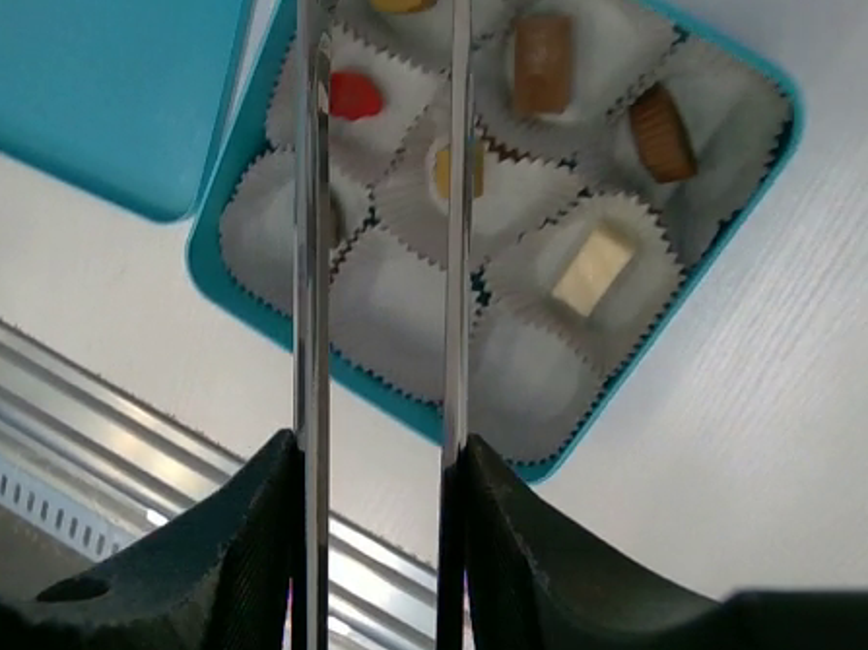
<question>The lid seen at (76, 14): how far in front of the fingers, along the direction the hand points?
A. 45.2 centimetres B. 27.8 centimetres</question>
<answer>B</answer>
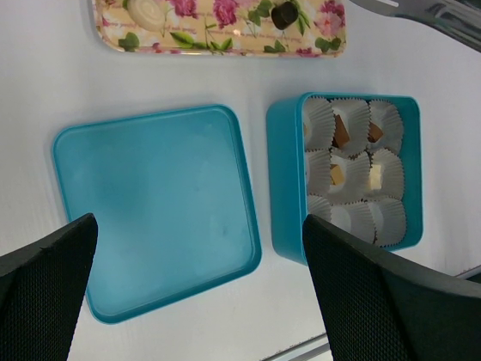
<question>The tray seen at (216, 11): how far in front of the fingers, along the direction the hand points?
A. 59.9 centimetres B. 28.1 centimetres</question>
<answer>B</answer>
